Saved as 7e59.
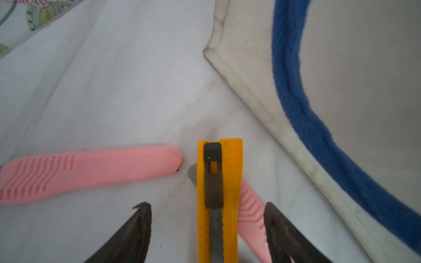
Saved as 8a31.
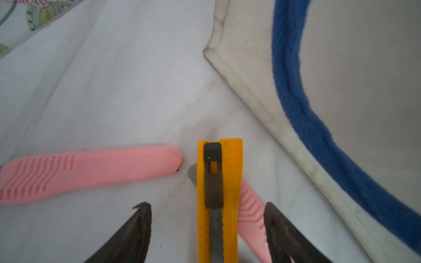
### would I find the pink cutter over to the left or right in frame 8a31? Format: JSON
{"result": "left"}

